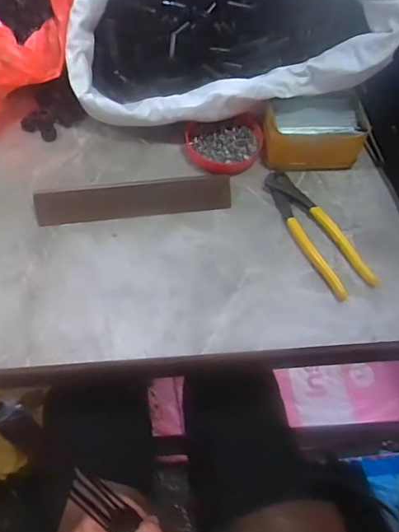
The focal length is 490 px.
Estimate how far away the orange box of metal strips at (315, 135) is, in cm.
58.8
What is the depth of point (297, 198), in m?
0.53
